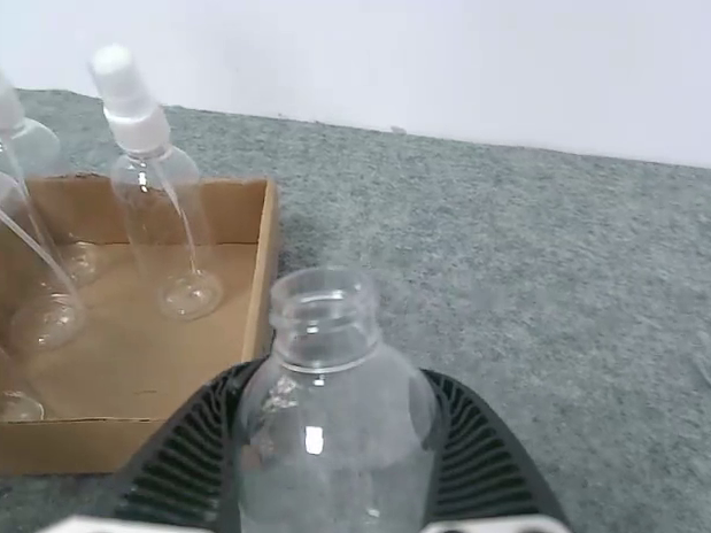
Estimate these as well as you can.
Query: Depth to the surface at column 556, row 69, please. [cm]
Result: 34.7 cm from the camera.
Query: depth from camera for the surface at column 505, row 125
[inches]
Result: The surface at column 505, row 125 sits about 14.9 in away.
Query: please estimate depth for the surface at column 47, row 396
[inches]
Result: Close to 9.9 in.
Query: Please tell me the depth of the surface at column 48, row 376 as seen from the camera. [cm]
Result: 25.9 cm from the camera.
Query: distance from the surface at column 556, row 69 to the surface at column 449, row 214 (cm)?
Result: The distance is about 12.1 cm.
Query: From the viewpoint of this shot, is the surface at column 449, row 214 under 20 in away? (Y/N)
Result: Y
